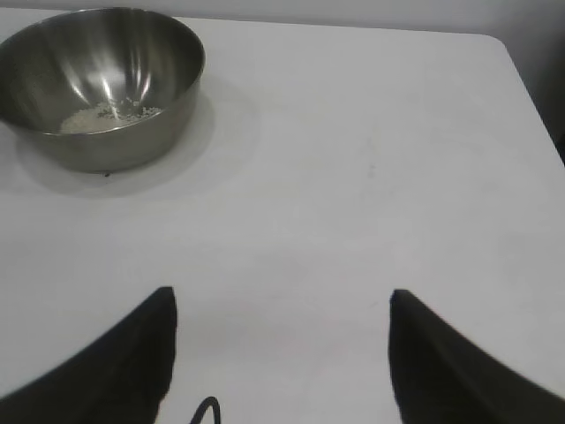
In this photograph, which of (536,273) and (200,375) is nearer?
(200,375)

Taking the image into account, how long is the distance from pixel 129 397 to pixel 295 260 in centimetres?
31.3

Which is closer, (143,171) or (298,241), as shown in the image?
(298,241)

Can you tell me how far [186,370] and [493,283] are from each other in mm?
259

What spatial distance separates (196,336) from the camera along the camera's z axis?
35.0 cm

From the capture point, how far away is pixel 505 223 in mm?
429

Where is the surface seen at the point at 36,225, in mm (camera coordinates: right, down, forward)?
(-229, 22, 420)

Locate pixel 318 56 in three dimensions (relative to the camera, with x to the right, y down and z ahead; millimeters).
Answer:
(45, -200, 624)

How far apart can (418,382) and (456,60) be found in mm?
605

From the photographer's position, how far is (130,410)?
0.089 metres

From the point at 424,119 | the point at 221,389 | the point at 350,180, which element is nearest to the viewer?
the point at 221,389

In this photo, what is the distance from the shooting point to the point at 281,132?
516mm

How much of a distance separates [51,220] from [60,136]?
86 mm

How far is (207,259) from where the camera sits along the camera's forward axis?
1.306ft

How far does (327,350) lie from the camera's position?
1.131 ft

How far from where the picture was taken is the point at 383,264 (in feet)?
1.302

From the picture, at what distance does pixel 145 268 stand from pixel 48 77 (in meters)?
0.262

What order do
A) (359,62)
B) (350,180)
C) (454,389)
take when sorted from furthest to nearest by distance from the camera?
(359,62) → (350,180) → (454,389)

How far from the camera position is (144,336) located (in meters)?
0.095

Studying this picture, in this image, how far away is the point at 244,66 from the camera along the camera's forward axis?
1.991 ft

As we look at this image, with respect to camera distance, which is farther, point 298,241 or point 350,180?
point 350,180

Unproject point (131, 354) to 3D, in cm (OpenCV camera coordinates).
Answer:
(-3.0, 3.0, 8.9)

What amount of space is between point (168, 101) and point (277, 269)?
0.858ft
